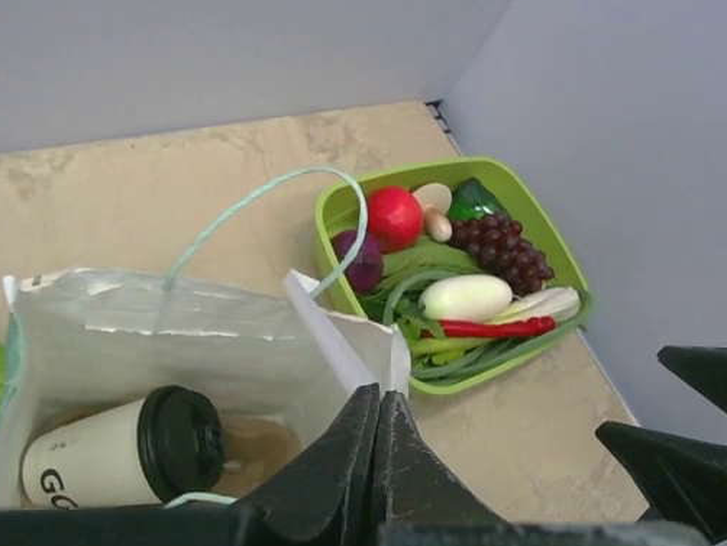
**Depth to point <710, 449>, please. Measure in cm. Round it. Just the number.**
27

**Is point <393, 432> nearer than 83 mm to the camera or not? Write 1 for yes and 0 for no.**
0

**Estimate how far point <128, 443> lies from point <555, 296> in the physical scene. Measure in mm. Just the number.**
533

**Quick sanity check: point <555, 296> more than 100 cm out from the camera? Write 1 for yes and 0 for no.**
0

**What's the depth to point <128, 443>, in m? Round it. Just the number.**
0.40

